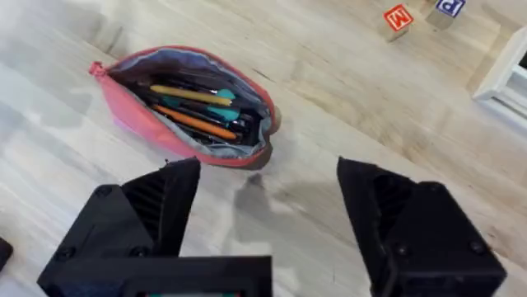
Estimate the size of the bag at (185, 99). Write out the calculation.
True size: about 19.9 cm
Edges: (112, 65), (269, 139)
Size in the image = sqrt((269 - 112)^2 + (139 - 65)^2) = 174 px
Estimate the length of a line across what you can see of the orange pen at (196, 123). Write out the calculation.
True size: about 11.1 cm
Edges: (153, 107), (235, 137)
Size in the image = sqrt((235 - 153)^2 + (137 - 107)^2) = 87 px
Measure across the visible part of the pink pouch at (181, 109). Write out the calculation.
True size: about 11.5 cm
Edges: (163, 147), (208, 53)
Size in the image = sqrt((208 - 163)^2 + (147 - 53)^2) = 104 px
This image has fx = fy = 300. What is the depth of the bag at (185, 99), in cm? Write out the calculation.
Distance = focal length * true size / size in the image = 300 * 19.9 / 174 = 34.3 cm
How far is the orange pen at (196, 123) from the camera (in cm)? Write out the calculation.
Distance = focal length * true size / size in the image = 300 * 11.1 / 87 = 38.3 cm
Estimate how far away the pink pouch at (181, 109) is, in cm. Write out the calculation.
Distance = focal length * true size / size in the image = 300 * 11.5 / 104 = 33.2 cm
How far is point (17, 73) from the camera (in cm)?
44.0
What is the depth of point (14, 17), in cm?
45.1
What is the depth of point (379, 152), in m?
0.400
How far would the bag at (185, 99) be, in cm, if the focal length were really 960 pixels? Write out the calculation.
Distance = focal length * true size / size in the image = 960 * 19.9 / 174 = 109.8 cm
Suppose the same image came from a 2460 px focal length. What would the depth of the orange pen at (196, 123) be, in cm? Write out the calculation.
Distance = focal length * true size / size in the image = 2460 * 11.1 / 87 = 313.9 cm
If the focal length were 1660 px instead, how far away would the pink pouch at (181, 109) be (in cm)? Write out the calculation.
Distance = focal length * true size / size in the image = 1660 * 11.5 / 104 = 183.6 cm
